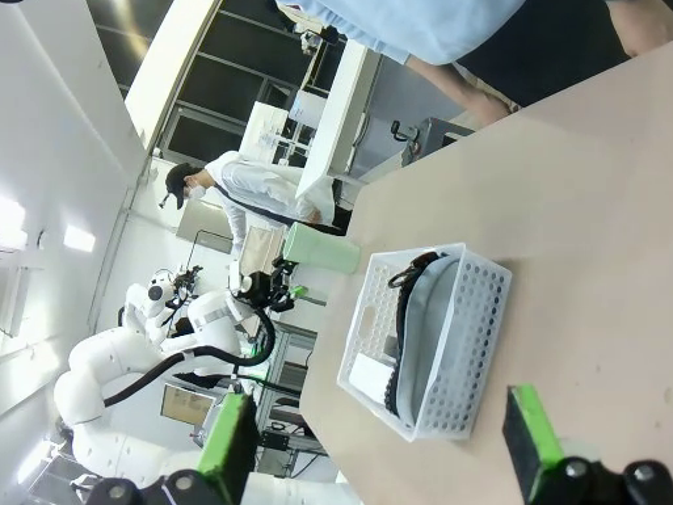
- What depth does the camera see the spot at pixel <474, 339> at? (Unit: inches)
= 19.4
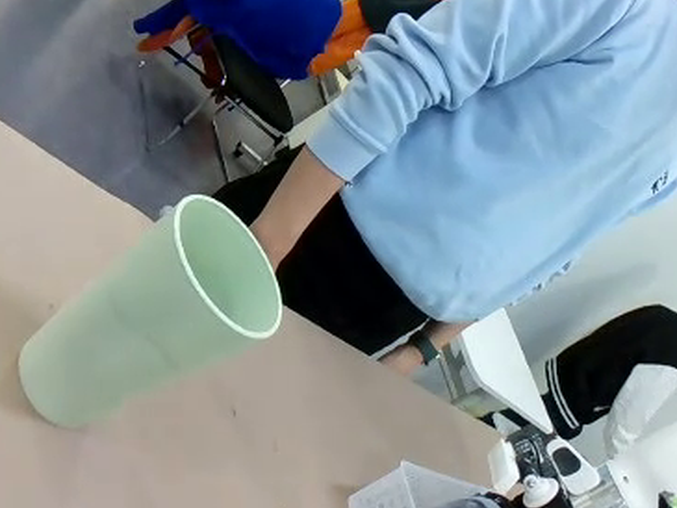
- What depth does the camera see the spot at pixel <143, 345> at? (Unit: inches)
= 13.6
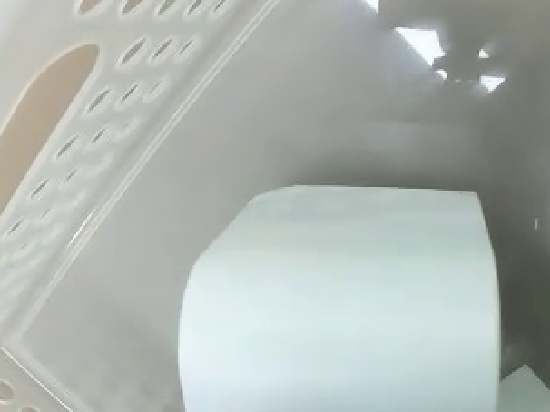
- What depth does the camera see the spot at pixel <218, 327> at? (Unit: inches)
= 3.7
